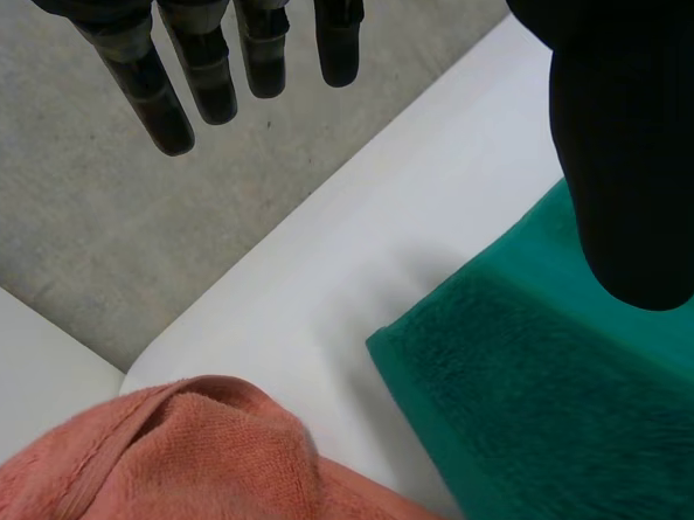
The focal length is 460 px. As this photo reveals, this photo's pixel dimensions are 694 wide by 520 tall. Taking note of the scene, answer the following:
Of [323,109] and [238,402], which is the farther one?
[323,109]

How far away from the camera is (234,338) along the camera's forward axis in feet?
1.330

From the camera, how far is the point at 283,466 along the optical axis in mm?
184

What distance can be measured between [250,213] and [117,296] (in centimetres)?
19.7

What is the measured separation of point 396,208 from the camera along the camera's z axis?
37.2 cm

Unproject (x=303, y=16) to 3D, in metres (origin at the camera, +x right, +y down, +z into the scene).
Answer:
(-0.051, -0.284, 0.530)

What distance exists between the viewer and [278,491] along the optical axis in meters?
0.175

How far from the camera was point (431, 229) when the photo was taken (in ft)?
1.012

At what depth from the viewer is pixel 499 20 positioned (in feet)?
1.925

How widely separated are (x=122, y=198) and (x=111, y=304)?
0.138 m

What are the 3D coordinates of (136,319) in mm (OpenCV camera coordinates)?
(-273, 77, 596)

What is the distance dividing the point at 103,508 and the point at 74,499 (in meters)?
0.014

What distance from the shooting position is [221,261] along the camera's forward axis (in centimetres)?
59.8

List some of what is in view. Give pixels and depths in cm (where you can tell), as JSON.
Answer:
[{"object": "green towel", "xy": [539, 403]}, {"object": "orange towel", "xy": [153, 463], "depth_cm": 17.2}]

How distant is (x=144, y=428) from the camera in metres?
0.189

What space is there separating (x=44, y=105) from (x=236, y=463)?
491 millimetres

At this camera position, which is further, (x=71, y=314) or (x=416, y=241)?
(x=71, y=314)
